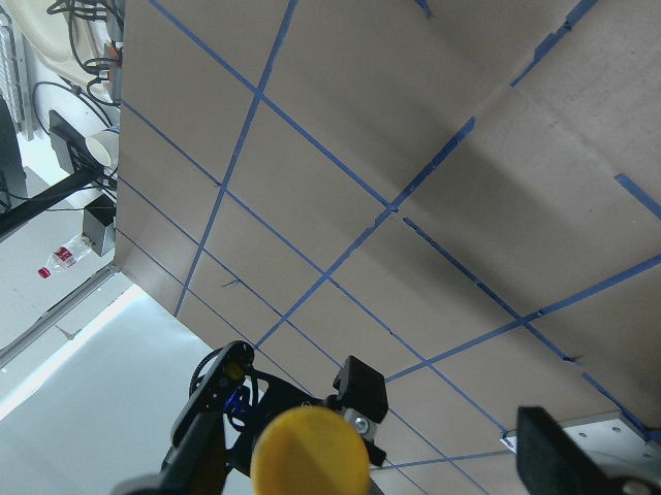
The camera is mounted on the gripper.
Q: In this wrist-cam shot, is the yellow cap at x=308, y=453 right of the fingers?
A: no
